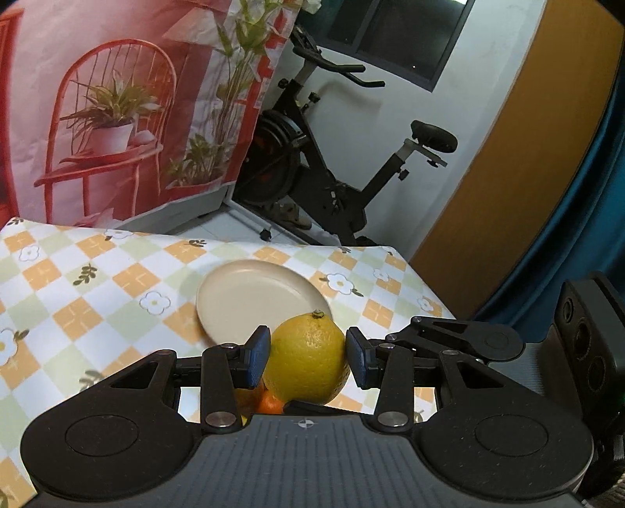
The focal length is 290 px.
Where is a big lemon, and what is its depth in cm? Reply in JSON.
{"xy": [307, 367], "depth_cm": 14.2}
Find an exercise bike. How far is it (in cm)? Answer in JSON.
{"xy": [274, 173], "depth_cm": 139.3}
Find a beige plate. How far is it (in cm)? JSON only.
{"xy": [241, 295], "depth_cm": 42.6}
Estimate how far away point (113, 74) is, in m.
0.502
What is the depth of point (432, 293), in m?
0.647
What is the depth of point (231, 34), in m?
0.744
